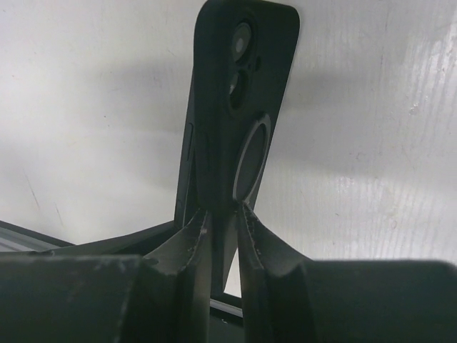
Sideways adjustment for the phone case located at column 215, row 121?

The side-to-side move that centers the gripper on the phone case located at column 215, row 121 is 0.4 cm to the left.

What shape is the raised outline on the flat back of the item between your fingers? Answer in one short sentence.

It is a ring, which looks like an oval from this angle.

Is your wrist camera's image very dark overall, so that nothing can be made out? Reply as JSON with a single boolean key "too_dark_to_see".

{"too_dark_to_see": false}

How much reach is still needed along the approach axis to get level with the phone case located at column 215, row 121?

Along where the gripper points, the separation between its tips and the phone case located at column 215, row 121 is 0.8 cm.

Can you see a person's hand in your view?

No, there isn't one.

